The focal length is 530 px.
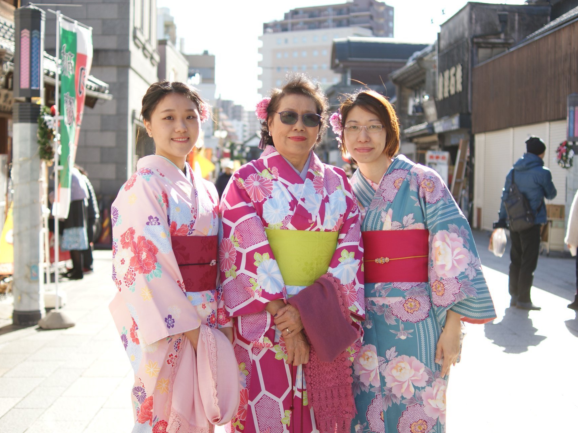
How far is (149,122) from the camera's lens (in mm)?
2644

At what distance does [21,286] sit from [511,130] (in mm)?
12844

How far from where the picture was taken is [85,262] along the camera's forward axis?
8.99m

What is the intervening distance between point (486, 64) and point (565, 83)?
458 centimetres

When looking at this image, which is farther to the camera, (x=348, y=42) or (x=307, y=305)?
(x=348, y=42)

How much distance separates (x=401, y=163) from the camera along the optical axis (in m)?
2.68

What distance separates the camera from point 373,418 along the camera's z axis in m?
2.54

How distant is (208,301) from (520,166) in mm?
5302

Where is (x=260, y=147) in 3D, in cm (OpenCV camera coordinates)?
(-16, -38, 298)

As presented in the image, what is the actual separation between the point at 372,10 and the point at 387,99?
255ft

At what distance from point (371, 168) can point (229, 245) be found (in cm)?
84

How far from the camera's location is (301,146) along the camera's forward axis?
261 cm

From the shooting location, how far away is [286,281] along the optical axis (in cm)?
246

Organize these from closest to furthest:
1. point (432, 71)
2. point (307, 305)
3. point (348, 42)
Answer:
point (307, 305), point (432, 71), point (348, 42)

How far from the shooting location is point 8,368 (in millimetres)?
4406

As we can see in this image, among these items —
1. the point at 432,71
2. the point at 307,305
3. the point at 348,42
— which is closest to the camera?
the point at 307,305

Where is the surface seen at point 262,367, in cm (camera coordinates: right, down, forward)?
(-12, 69, 246)

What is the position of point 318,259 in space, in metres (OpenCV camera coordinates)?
(0.14, 0.20, 2.50)

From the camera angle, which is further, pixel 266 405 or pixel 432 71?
pixel 432 71

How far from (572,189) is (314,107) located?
33.1ft

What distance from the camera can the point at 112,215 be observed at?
248 centimetres

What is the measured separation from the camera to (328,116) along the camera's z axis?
2.92 meters
